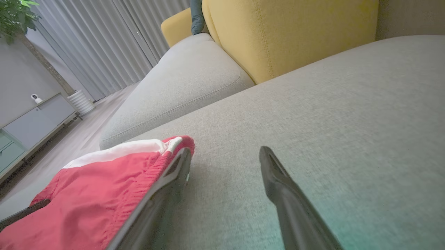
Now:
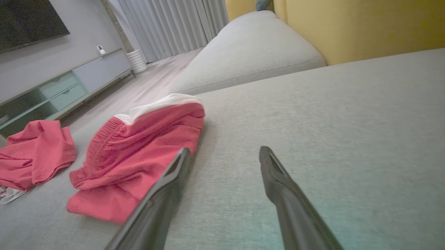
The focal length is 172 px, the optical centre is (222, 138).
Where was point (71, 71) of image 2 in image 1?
[1, 129]
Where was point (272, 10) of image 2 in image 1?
[207, 32]
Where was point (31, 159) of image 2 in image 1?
out of view
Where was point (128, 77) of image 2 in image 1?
[74, 121]
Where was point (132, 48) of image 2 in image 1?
[74, 90]
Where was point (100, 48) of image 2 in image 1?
[35, 97]
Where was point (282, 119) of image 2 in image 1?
hidden
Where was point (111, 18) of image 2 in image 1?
[43, 64]
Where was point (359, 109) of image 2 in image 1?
[256, 151]
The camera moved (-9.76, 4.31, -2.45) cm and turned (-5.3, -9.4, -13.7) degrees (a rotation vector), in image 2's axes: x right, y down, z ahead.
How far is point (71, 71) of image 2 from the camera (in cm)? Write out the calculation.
In image 1: (1, 129)
Lens distortion: too large to triangulate
Depth by eye ≈ 197.1 cm
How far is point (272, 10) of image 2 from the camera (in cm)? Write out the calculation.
In image 1: (207, 32)
Lens distortion: small
With the camera's turn undone = (207, 32) rotated by (5.3, 9.4, 13.7) degrees = (265, 10)
Shift in x = 265 − 272 = -7 px, too small to triangulate
Depth by eye ≈ 193.9 cm
